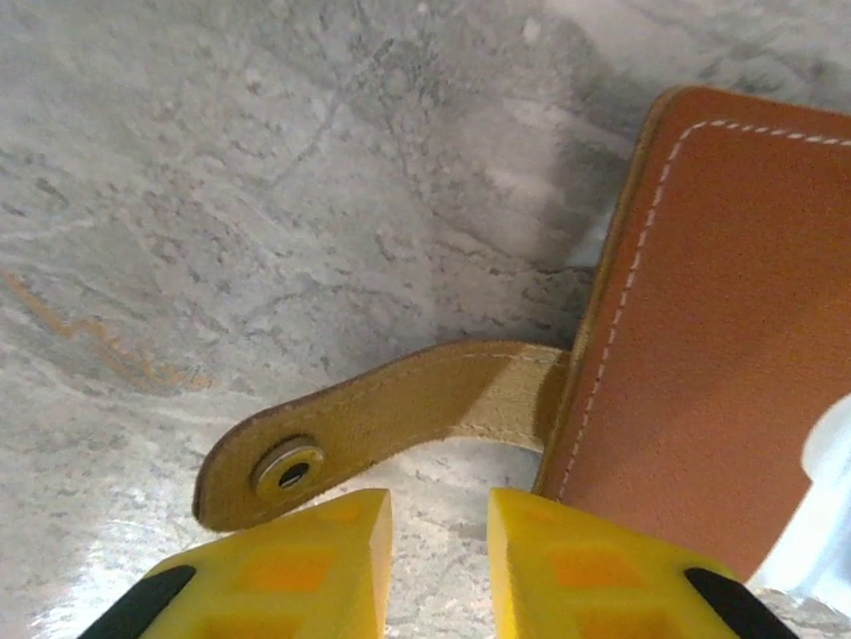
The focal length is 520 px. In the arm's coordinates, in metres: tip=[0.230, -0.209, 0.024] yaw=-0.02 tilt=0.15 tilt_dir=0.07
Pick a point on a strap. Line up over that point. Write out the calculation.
Strap: at (400, 406)
Where the gripper would land: (430, 473)
Error right in the image ≈ -0.005 m
Error up in the image ≈ 0.022 m
Image right, in the arm's axes = (cos(yaw), sin(yaw)) = (cos(-0.02), sin(-0.02)) = (1.000, -0.020)
Image up, in the arm's axes = (-sin(yaw), cos(yaw)) = (0.020, 1.000)
Move = error right × image right + error up × image up = -0.005 × (1.000, -0.020) + 0.022 × (0.020, 1.000) = (-0.005, 0.022) m
New position = tip + move = (0.230, -0.209) + (-0.005, 0.022) = (0.225, -0.187) m
Length of the move = √((-0.005)² + 0.022²) = 0.023 m
Lined up to begin with (within 0.02 m)? 0.023 ≥ 0.02, so no
